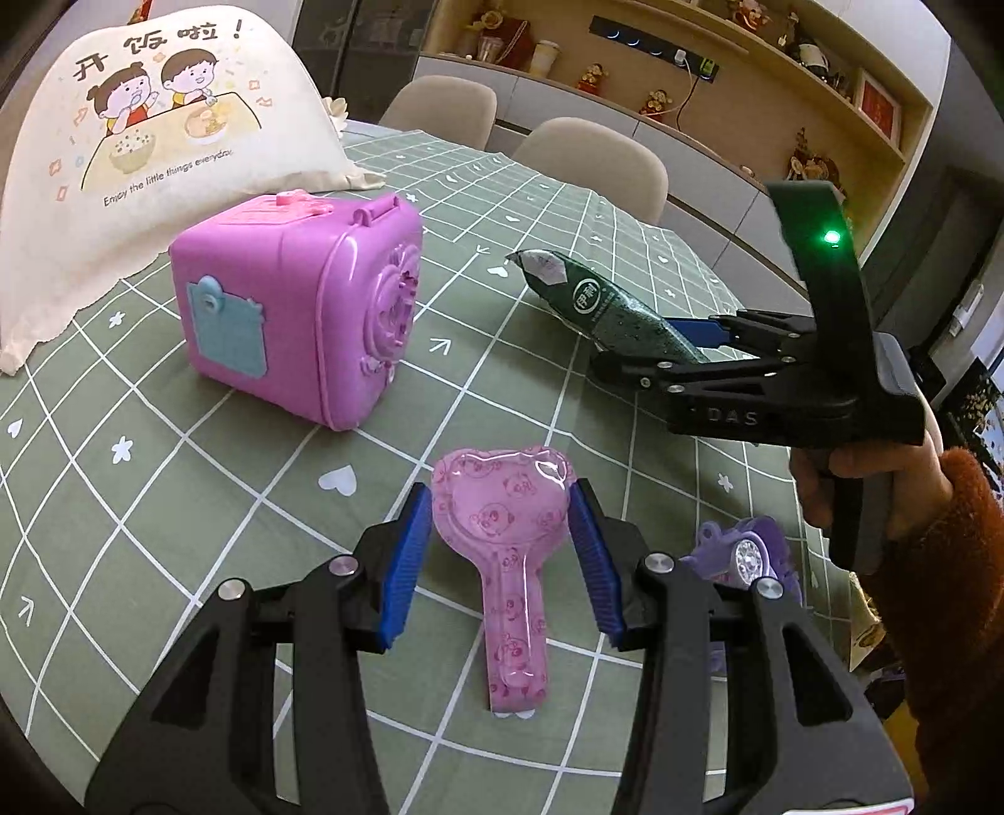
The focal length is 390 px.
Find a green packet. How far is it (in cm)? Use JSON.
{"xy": [604, 312], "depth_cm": 19.4}
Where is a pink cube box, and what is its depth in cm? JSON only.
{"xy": [298, 287], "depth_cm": 10.0}
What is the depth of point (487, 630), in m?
0.109
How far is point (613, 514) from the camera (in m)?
0.170
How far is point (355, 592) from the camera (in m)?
0.069
